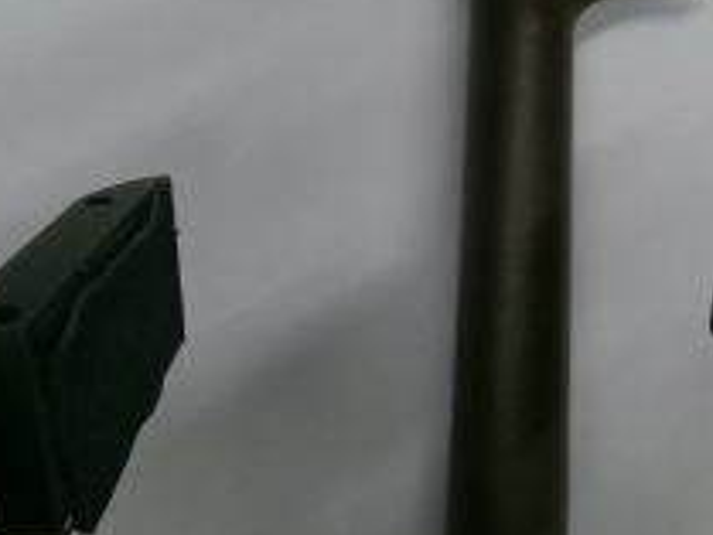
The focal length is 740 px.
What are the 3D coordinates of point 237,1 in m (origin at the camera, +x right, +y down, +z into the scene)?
(-0.022, -0.050, 0.138)

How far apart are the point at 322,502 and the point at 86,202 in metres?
0.066

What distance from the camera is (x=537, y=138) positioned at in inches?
4.81

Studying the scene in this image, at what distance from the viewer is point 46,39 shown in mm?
136

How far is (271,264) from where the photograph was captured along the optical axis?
0.436 ft

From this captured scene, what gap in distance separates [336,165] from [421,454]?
2.11 inches

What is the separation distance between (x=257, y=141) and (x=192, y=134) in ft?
0.038

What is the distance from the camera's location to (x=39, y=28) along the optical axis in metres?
0.136

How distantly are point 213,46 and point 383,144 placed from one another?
37 millimetres

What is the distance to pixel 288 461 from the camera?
0.129 meters

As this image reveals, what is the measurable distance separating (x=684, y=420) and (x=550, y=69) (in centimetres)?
6.7

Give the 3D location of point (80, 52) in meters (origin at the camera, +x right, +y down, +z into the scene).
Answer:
(-0.050, -0.039, 0.136)

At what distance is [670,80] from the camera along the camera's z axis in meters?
0.138

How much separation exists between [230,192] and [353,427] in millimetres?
47

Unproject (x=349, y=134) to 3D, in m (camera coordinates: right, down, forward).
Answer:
(-0.001, -0.025, 0.136)

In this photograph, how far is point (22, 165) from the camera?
0.439ft

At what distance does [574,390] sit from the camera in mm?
132

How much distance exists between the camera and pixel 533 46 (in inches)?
4.87
